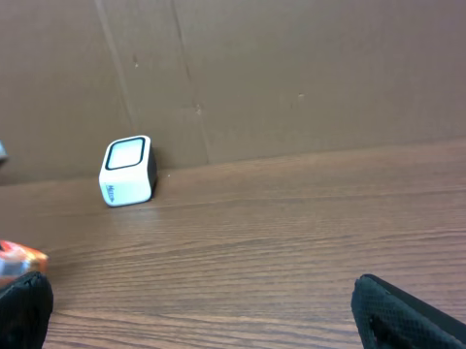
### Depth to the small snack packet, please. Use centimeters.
28.9 centimeters

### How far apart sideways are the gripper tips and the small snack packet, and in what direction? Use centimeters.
left by 18.9 centimeters

